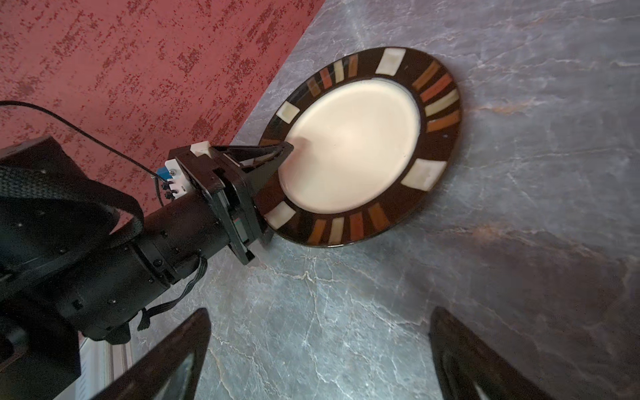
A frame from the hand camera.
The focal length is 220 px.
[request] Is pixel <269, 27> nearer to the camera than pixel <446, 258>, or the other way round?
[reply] pixel <446, 258>
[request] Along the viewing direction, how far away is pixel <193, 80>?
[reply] 39.0 centimetres
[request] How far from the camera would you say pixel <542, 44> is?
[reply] 18.7 centimetres
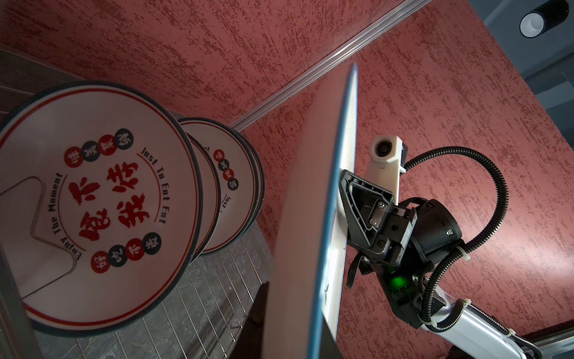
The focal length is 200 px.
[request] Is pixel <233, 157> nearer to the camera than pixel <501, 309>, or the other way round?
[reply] pixel <233, 157>
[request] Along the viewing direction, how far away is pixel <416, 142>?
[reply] 67.5 centimetres
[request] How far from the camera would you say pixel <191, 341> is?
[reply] 31.6 centimetres
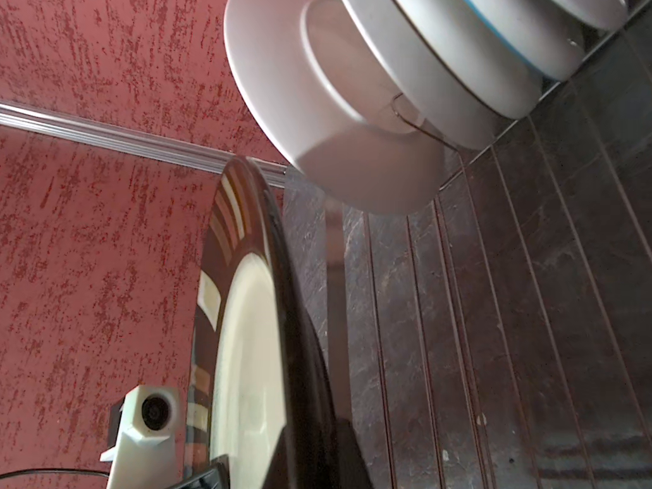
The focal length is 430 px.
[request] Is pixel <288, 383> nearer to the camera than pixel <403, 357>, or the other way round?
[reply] pixel <288, 383>
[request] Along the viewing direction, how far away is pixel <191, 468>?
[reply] 25.5 centimetres
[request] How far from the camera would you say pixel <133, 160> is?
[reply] 85.0 centimetres
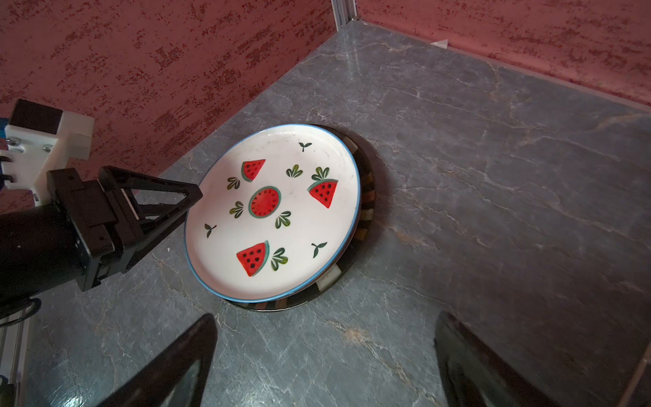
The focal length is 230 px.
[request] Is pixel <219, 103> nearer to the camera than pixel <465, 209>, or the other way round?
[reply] pixel <465, 209>
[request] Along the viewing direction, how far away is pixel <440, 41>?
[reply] 36.7 centimetres
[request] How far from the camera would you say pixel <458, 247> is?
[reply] 21.7 centimetres
